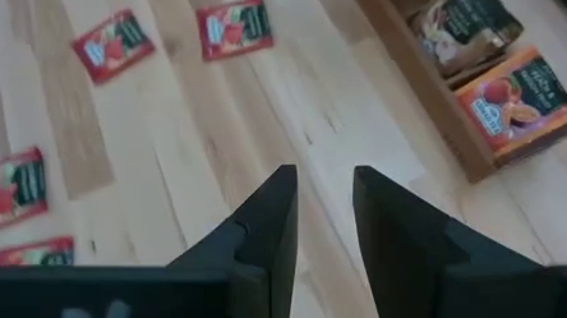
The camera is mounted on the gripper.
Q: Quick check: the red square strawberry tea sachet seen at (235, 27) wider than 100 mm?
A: no
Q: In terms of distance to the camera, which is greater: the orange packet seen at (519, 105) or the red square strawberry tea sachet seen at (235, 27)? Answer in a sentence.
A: Comparing the red square strawberry tea sachet seen at (235, 27) and the orange packet seen at (519, 105), the more distant object is the red square strawberry tea sachet.
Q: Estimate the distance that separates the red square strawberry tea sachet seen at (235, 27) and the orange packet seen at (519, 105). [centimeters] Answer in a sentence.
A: From the red square strawberry tea sachet seen at (235, 27) to the orange packet seen at (519, 105) it is 28.1 cm.
